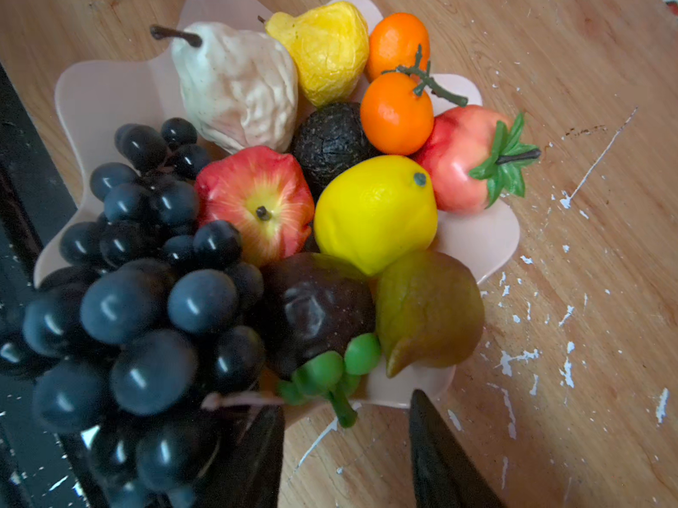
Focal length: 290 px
How far ahead, along the approach direction, is the pale pink scalloped fruit bowl at (91, 88) from the gripper fingers? Answer in a sentence.
Moving straight along its axis, the tool tip reaches the level of the pale pink scalloped fruit bowl at (91, 88) after 4.2 inches.
To center the gripper's aim on the pale pink scalloped fruit bowl at (91, 88), which vertical direction in the camera picture? Answer in a sentence.
In my own camera frame, to point at the pale pink scalloped fruit bowl at (91, 88) I have to go up.
Horizontally speaking, is the pale pink scalloped fruit bowl at (91, 88) right of the tool tip? Reply YES or NO.
NO.
